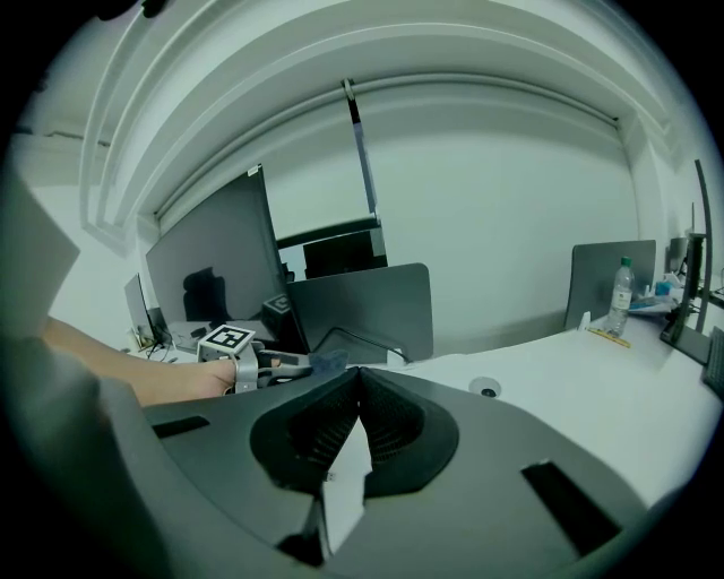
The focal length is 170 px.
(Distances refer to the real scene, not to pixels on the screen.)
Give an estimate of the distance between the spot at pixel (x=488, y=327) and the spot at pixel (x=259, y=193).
about 83.4 centimetres
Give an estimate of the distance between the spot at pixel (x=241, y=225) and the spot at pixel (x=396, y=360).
about 43.1 centimetres
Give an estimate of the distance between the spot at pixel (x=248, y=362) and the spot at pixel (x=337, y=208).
about 59.2 centimetres
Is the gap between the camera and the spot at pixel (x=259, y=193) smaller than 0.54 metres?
yes
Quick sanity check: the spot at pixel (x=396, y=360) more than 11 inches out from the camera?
yes
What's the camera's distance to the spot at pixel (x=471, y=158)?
about 47.4 centimetres
